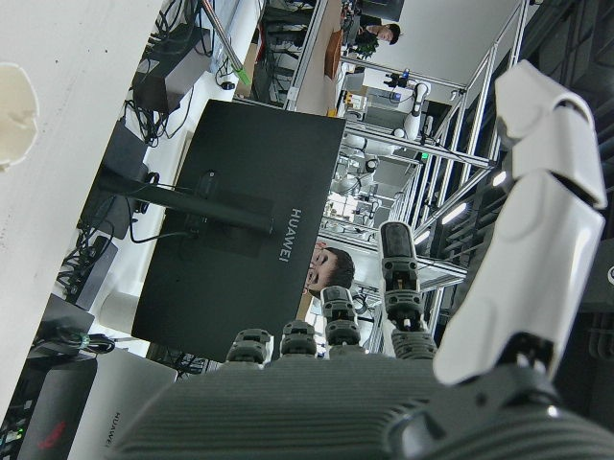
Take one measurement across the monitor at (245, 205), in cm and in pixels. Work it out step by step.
True size ≈ 50.9 cm
Edges: (203, 357), (273, 108)
Apparent size = sqrt((273 - 203)^2 + (357 - 108)^2) = 259 px
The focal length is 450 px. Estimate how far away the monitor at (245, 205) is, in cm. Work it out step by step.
Depth = focal length * true size / apparent size = 450 * 50.9 / 259 = 88.4 cm
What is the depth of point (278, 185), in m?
0.862
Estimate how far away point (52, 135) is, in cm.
56.8
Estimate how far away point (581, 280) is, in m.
0.088
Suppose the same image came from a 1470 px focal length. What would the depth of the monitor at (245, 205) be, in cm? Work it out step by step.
Depth = focal length * true size / apparent size = 1470 * 50.9 / 259 = 288.9 cm
